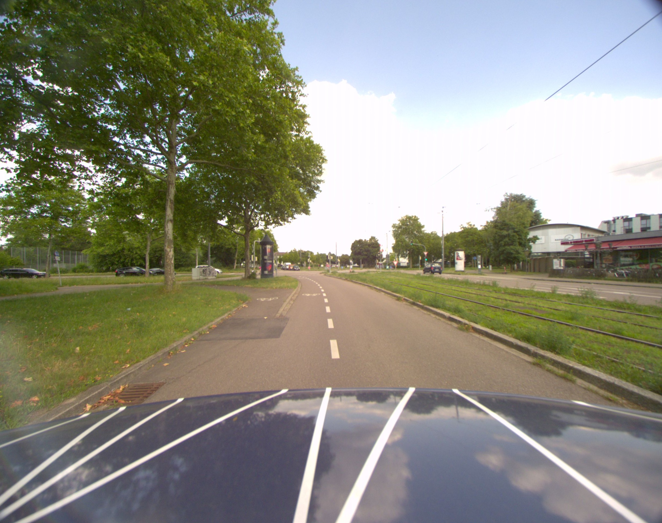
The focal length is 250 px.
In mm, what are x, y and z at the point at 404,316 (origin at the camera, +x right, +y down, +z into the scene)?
(2249, 1683, 7564)

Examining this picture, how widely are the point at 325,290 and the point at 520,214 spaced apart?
36.8 m

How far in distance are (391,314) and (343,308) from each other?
2.00 metres

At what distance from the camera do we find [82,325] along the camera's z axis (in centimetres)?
588

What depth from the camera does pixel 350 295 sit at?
41.8 feet

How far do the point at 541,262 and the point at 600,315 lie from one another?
38005 millimetres

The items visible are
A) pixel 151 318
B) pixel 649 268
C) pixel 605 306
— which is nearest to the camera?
pixel 151 318

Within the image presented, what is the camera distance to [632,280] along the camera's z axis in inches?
769

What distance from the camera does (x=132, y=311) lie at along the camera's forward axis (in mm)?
7579

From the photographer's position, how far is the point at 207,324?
6.45 meters

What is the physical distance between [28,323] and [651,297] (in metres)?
23.4

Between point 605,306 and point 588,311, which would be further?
point 605,306

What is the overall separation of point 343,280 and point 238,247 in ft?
139

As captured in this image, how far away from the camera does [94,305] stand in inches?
334

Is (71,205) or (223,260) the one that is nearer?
(71,205)

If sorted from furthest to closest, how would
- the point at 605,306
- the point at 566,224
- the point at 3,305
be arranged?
the point at 566,224 → the point at 3,305 → the point at 605,306

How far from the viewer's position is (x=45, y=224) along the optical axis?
1020 inches

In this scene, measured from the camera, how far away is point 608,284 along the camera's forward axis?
18.8m

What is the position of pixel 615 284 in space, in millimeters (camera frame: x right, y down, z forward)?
(21326, 1765, 18648)

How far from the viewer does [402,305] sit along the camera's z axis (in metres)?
9.20

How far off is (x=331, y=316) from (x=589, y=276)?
91.7ft

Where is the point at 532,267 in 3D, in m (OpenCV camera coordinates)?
(32.63, 0.96, 40.19)

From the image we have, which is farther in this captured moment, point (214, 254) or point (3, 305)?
point (214, 254)
